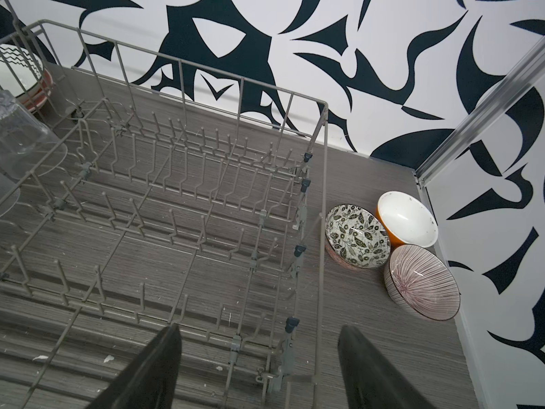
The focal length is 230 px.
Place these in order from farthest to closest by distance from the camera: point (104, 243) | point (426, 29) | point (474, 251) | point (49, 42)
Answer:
1. point (49, 42)
2. point (474, 251)
3. point (426, 29)
4. point (104, 243)

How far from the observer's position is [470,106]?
518 millimetres

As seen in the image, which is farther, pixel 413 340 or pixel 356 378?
pixel 413 340

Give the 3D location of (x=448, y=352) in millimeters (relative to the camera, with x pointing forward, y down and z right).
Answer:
(362, 214, 272)

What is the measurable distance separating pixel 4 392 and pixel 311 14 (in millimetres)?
687

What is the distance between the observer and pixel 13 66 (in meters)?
0.47

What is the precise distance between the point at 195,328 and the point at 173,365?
0.861ft

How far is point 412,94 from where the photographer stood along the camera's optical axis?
519 mm

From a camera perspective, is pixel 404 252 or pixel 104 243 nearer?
pixel 104 243

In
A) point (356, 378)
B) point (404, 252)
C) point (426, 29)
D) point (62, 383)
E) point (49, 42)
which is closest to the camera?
point (356, 378)

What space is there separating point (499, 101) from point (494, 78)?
0.154ft

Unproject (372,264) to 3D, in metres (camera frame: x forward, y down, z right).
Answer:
(0.383, 0.093, 0.163)

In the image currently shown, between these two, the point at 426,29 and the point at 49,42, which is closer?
the point at 426,29

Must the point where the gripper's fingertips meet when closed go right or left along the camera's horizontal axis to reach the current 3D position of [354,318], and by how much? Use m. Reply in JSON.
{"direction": "right", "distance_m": 0.131}

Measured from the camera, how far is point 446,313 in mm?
348

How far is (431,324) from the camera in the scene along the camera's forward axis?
0.38m

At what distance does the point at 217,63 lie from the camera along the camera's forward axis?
53.7 cm

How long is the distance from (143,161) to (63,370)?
0.33 metres

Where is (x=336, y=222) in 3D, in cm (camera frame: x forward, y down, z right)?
(43.3, 3.1, 11.8)

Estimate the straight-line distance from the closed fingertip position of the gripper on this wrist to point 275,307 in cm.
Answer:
25.6

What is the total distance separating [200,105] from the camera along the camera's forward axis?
58.4cm

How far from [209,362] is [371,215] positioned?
33.6 centimetres

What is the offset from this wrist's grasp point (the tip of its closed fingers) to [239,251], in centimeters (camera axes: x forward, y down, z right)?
(28.8, 2.2, -5.4)

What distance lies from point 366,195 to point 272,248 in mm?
264

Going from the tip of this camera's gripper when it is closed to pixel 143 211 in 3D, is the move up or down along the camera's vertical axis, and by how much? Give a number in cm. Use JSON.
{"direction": "up", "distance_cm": 4.0}

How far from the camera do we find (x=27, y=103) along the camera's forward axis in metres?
0.40

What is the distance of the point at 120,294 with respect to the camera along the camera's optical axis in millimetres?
314
